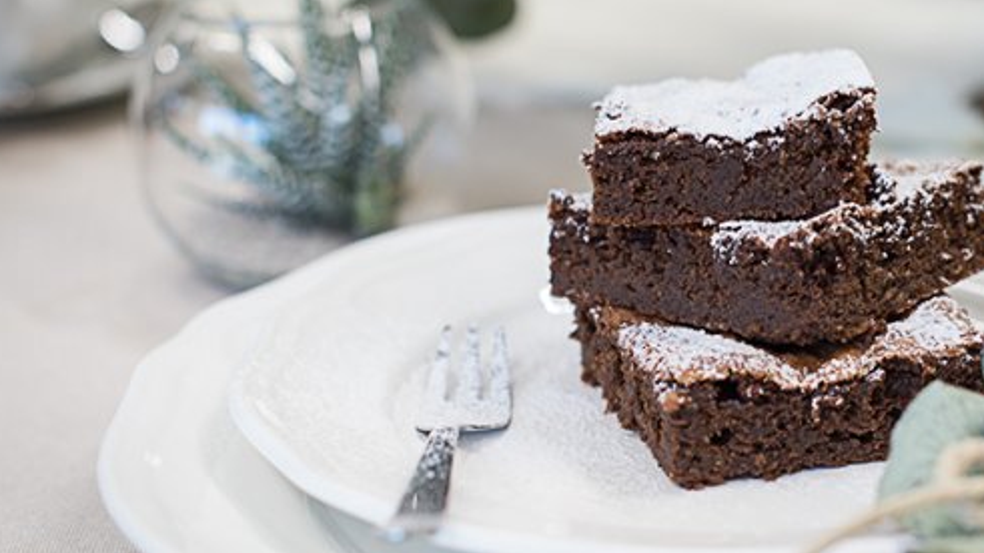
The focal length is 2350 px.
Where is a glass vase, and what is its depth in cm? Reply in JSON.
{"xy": [297, 117], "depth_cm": 67.9}
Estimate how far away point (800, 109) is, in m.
0.53
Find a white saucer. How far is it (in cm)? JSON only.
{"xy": [550, 443], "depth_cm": 51.8}
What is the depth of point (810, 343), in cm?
52.7
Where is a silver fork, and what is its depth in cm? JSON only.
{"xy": [449, 425], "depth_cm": 51.4}
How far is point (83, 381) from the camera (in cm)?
61.2
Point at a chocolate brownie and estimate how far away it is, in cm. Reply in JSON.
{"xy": [736, 143], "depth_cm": 52.9}
